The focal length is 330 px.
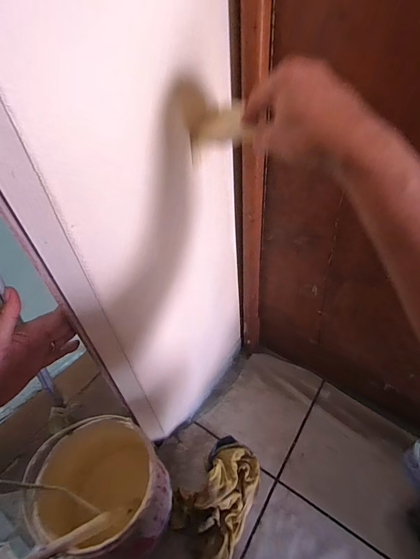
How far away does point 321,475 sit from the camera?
0.654 meters

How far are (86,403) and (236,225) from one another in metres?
0.565

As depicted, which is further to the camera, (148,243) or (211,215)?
(211,215)

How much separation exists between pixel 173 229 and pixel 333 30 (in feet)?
0.898

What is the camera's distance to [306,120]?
0.242m

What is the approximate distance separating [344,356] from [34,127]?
64.2 centimetres

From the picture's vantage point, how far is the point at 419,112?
1.046ft

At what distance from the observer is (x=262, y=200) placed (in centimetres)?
52.6

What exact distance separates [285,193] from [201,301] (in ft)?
0.758

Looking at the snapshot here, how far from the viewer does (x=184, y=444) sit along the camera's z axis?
0.711m

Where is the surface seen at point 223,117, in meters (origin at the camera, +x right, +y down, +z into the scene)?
(0.017, -0.208, 0.419)

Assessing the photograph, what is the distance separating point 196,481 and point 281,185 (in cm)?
57.6

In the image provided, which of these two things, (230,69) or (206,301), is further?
(206,301)

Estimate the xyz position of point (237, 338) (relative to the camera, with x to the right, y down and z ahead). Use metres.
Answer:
(0.067, 0.143, 0.817)

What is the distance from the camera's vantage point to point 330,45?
12.89 inches

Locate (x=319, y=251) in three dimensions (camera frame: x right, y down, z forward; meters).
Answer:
(0.174, -0.045, 0.524)

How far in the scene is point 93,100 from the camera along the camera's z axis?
270mm

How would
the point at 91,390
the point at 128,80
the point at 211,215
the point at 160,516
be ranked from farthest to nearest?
1. the point at 91,390
2. the point at 160,516
3. the point at 211,215
4. the point at 128,80

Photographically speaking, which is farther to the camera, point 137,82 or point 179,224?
point 179,224

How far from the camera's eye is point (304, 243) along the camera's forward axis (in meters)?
0.537

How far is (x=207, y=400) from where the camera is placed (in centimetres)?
78.2

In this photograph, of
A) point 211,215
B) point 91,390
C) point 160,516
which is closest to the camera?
point 211,215

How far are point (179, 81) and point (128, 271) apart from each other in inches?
8.36
